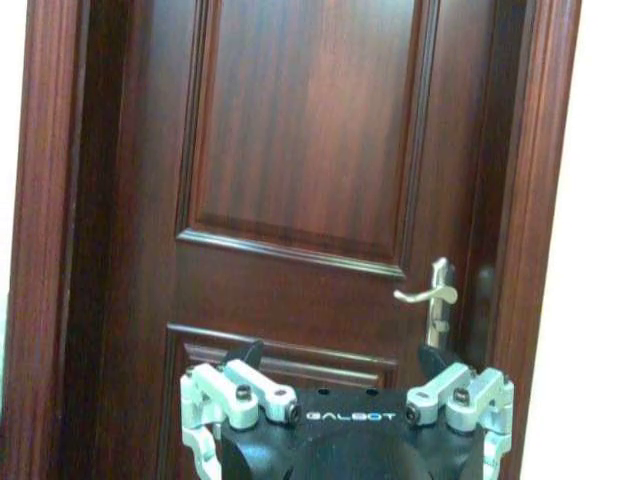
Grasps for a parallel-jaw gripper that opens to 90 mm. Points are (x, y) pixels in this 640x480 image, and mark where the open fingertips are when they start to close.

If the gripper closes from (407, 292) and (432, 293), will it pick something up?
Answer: No

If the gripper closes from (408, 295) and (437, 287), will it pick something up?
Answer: No

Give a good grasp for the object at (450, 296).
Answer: [[422, 312], [423, 271]]

